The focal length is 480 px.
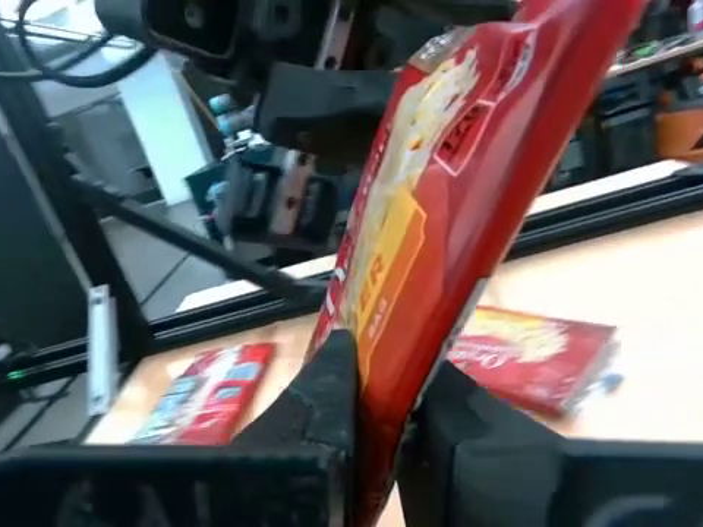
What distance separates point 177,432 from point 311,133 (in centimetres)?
31.4

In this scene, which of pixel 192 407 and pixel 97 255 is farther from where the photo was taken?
pixel 97 255

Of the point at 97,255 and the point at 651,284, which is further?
the point at 97,255

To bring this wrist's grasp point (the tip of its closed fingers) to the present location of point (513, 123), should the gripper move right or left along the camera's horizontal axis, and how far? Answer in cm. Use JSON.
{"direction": "right", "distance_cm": 2.0}

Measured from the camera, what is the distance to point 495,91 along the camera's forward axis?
0.236ft

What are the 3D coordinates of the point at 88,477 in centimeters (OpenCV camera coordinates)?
(-2.0, 1.6, 3.3)

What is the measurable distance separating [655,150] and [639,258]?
2.677 meters

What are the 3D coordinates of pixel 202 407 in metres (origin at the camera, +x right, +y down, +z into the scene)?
(-0.134, 0.129, 0.412)

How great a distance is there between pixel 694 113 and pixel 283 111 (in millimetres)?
3046

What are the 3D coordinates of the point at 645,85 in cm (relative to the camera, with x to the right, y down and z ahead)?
(163.0, -99.3, 276.9)

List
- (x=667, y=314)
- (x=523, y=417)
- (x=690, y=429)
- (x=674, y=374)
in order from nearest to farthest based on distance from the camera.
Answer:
(x=523, y=417) → (x=690, y=429) → (x=674, y=374) → (x=667, y=314)

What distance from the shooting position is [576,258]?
0.505 metres

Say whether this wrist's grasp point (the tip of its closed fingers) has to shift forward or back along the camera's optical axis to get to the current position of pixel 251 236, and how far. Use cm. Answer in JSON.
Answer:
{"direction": "forward", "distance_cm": 9.7}

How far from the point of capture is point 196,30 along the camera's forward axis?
17.9 cm

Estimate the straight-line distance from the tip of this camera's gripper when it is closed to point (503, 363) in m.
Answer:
0.280

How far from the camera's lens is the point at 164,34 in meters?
0.172

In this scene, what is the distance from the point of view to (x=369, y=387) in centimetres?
8.1

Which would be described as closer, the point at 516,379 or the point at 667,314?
the point at 516,379

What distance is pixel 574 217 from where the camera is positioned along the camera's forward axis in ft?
1.865

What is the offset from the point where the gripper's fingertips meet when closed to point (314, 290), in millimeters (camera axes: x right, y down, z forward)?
(-47, 13, 447)

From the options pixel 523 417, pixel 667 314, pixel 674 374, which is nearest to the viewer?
pixel 523 417

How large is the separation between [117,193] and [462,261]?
1.723 ft

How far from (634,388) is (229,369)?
0.336m

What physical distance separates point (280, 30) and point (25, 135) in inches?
17.12

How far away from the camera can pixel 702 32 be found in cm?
276.6

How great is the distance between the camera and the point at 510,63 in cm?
7.0

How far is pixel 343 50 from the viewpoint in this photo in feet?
0.626
